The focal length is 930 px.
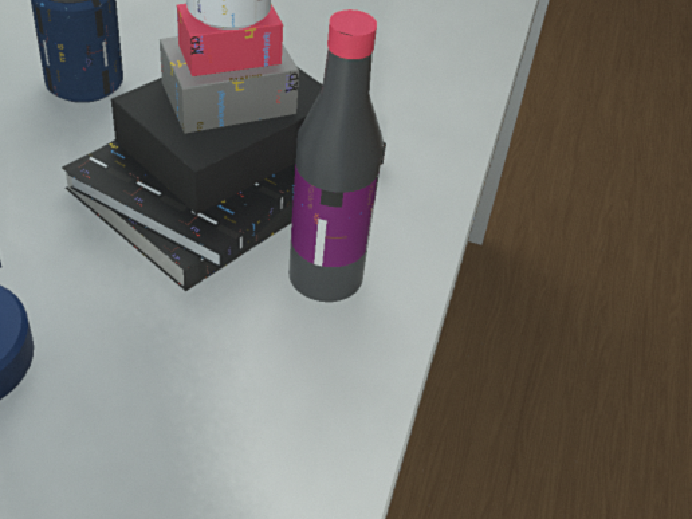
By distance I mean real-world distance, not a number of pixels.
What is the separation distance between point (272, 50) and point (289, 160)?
0.098 metres

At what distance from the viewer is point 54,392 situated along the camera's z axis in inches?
25.23

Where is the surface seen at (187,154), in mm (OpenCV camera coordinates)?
(-121, -79, 698)

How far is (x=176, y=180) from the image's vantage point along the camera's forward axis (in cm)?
71.7

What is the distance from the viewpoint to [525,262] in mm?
1754

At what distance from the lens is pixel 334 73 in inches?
23.19

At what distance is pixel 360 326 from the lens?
0.707 meters

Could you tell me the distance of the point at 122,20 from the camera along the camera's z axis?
968 mm

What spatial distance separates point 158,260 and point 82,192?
0.088 meters

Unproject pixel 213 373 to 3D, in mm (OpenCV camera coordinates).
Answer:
(-95, 82, 664)

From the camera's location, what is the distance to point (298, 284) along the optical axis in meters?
0.721

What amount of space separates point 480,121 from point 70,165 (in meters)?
0.389

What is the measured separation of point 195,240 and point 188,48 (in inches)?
5.65

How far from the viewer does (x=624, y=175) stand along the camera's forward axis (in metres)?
1.961
